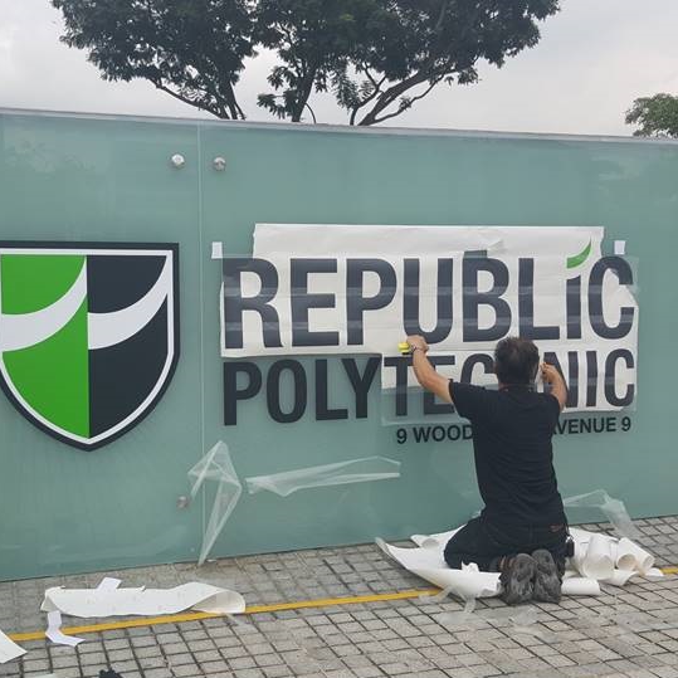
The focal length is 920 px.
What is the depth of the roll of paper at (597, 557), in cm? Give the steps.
Edge pixels: (598, 533), (599, 581)
Real size ~ 28.6 cm
Size in pixels = sqrt((599 - 598)**2 + (581 - 533)**2) = 48 px
Depth = focal length * real size / size in pixels = 920 * 28.6 / 48 = 548.2 cm
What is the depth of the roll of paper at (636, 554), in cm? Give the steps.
Edge pixels: (617, 554), (657, 569)
Real size ~ 26.9 cm
Size in pixels = sqrt((657 - 617)**2 + (569 - 554)**2) = 43 px
Depth = focal length * real size / size in pixels = 920 * 26.9 / 43 = 575.5 cm
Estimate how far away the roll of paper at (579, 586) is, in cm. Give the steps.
Edge pixels: (561, 586), (600, 587)
Real size ~ 22.9 cm
Size in pixels = sqrt((600 - 561)**2 + (587 - 586)**2) = 39 px
Depth = focal length * real size / size in pixels = 920 * 22.9 / 39 = 540.2 cm
